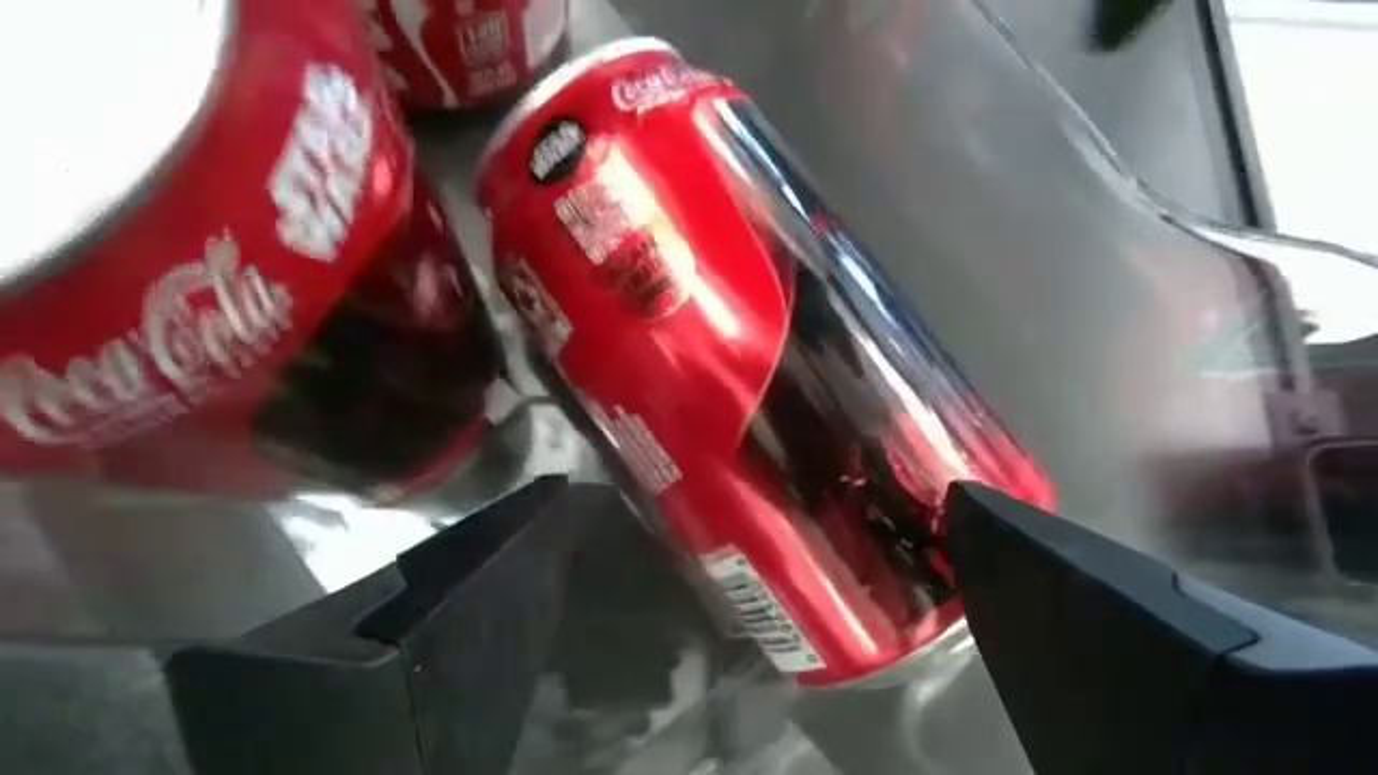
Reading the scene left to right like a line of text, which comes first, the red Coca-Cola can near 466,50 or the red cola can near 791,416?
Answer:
the red Coca-Cola can
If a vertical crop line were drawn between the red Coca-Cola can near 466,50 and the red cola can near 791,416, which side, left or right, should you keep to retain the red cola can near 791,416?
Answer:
right
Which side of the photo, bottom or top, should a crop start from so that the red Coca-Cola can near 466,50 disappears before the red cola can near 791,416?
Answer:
top
